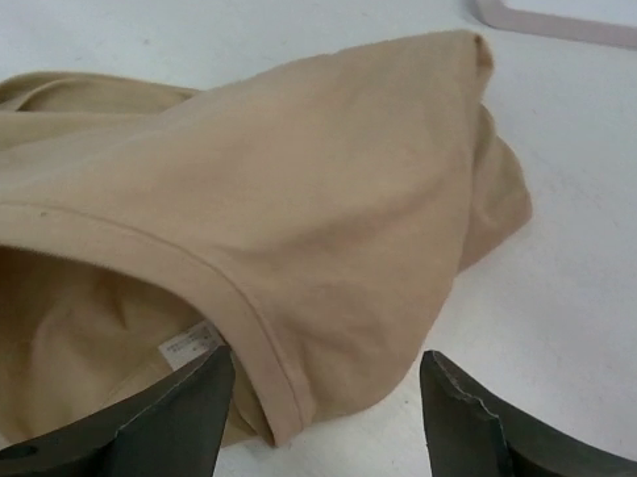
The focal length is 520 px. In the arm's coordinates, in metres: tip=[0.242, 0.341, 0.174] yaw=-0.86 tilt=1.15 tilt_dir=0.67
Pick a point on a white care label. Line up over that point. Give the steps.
White care label: at (198, 340)
Going straight down, the gripper lands at: (312, 396)
Offset right in the image ~ -0.062 m
Offset up in the image ~ 0.029 m
Image right, in the arm's axes = (cos(yaw), sin(yaw)) = (cos(-0.86), sin(-0.86)) = (0.652, -0.758)
Image up, in the arm's axes = (-sin(yaw), cos(yaw)) = (0.758, 0.652)
Move = offset right * image right + offset up * image up = -0.062 * (0.652, -0.758) + 0.029 * (0.758, 0.652) = (-0.018, 0.066) m
New position = tip + move = (0.242, 0.341) + (-0.018, 0.066) = (0.224, 0.407) m
Distance to move = sqrt((-0.018)**2 + 0.066**2) = 0.068 m
Already lined up (within 0.02 m)? 0.068 >= 0.02, so no
